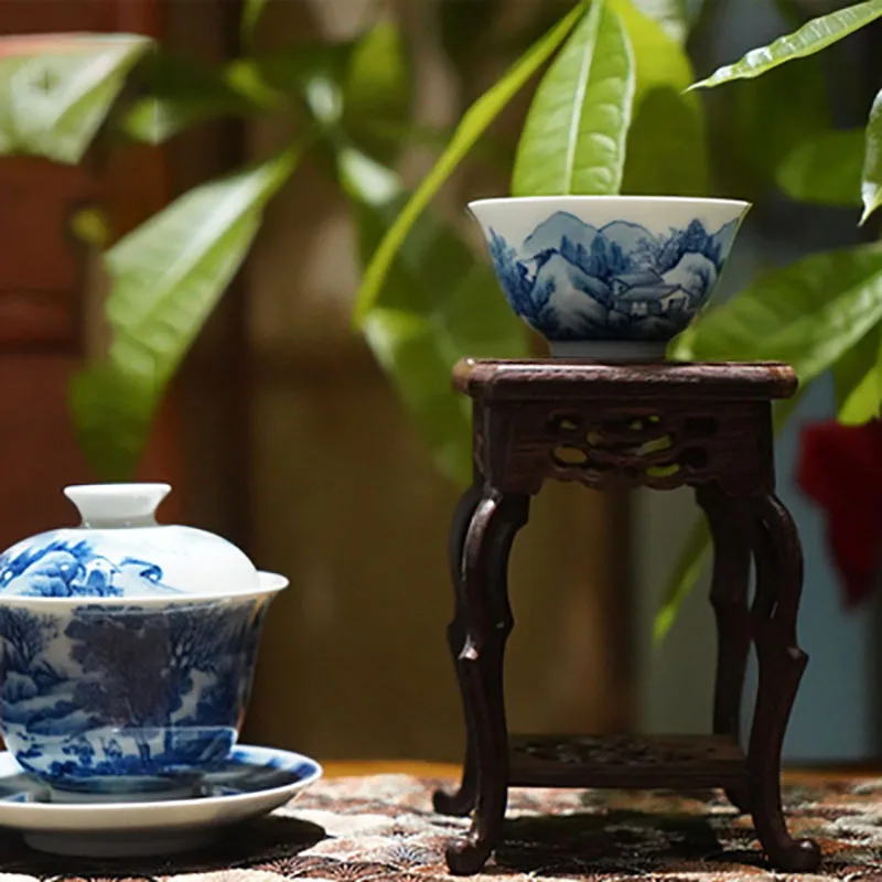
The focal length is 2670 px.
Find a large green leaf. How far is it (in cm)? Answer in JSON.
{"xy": [428, 314], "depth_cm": 90.0}
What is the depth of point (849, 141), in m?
0.810
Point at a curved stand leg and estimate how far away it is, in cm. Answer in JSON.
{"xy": [486, 666], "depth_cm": 66.8}
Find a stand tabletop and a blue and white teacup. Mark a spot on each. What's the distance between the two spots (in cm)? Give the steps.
Stand tabletop: at (622, 378), depth ≈ 66.4 cm
Blue and white teacup: at (608, 267), depth ≈ 67.0 cm
Offset across the image ≈ 2.8 cm
Depth offset = 67.0 - 66.4 = 0.6 cm
Straight-line distance = √(offset across the image² + depth offset²) = √(2.8² + 0.6²) = 2.9 cm
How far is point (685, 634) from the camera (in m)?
1.175
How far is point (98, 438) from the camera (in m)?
0.897
